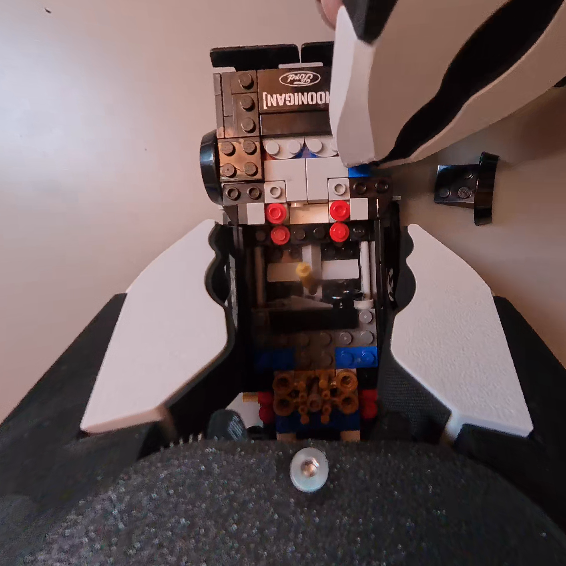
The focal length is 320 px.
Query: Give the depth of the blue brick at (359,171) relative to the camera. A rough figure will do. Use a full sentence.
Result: Seen from the camera, the blue brick at (359,171) lies at a depth of 11 cm.
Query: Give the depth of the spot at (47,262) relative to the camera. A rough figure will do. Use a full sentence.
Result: Seen from the camera, the spot at (47,262) lies at a depth of 16 cm.
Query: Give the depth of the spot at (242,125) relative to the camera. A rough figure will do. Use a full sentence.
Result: Seen from the camera, the spot at (242,125) lies at a depth of 11 cm.
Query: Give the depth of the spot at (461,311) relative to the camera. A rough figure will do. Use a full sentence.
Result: Seen from the camera, the spot at (461,311) lies at a depth of 8 cm.
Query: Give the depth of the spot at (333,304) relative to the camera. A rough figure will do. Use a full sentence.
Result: Seen from the camera, the spot at (333,304) lies at a depth of 12 cm.
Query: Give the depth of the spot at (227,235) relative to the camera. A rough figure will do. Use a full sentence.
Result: Seen from the camera, the spot at (227,235) lies at a depth of 12 cm.
